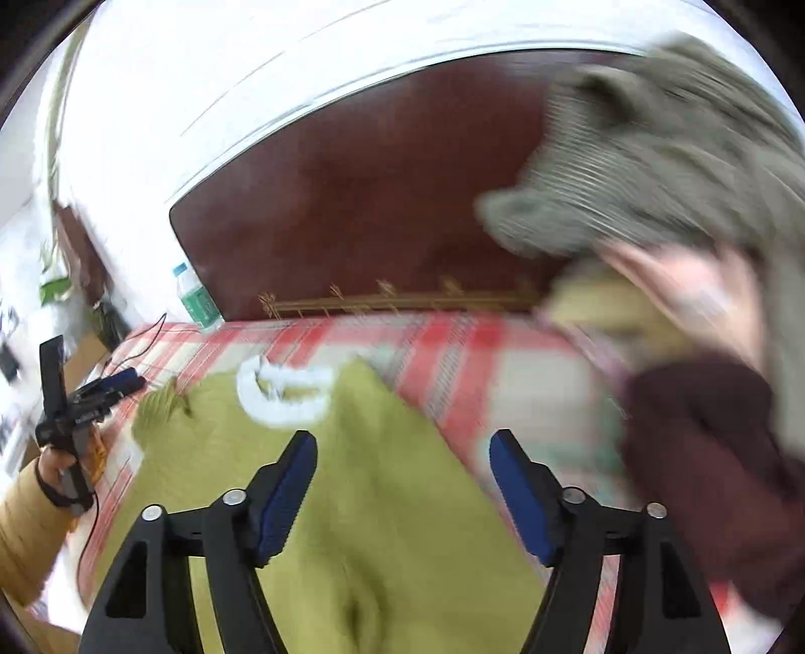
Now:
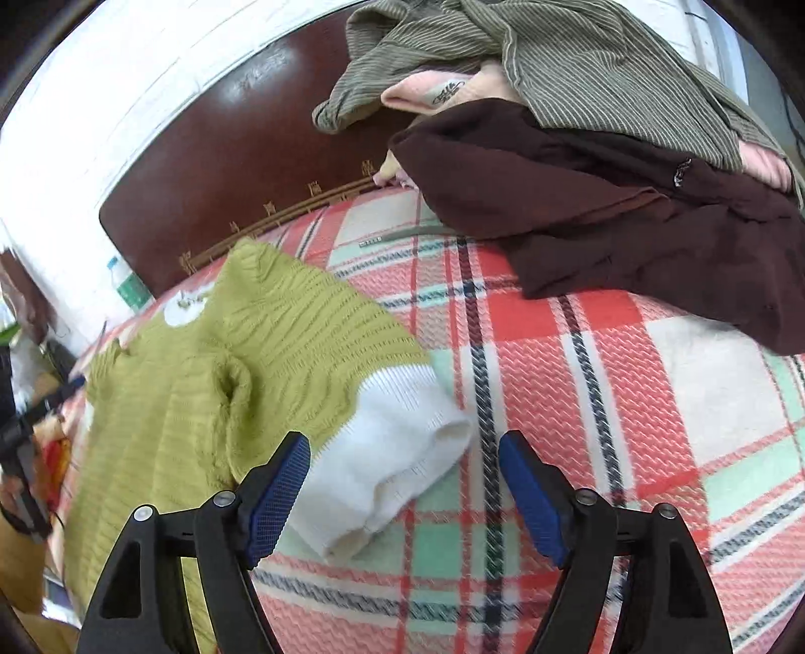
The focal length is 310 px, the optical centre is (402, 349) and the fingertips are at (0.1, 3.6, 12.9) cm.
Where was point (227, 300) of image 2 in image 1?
[339, 464]
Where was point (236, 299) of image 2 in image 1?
[352, 466]
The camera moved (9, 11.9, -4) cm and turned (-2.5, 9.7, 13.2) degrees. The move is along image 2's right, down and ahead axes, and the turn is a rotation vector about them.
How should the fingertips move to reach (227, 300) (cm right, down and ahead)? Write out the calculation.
In image 1: (339, 464)
Lens distortion: too large to triangulate
Depth ≈ 22.0 cm
Right of the camera ≈ -14.2 cm
Down from the camera ≈ -4.0 cm
From the fingertips = (right, down, depth) - fingertips = (-14.2, -4.0, 22.0) - (0.1, 3.6, 12.9) = (-14.3, -7.6, 9.1) cm
Between the fingers? no
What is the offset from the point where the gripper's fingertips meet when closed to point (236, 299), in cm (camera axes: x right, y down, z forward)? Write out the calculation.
In image 1: (352, 466)
Lens distortion: too large to triangulate
Depth ≈ 21.9 cm
Right of the camera ≈ -13.2 cm
Down from the camera ≈ -4.0 cm
From the fingertips = (right, down, depth) - fingertips = (-13.2, -4.0, 21.9) - (0.1, 3.6, 12.9) = (-13.3, -7.6, 9.0) cm
Between the fingers? no
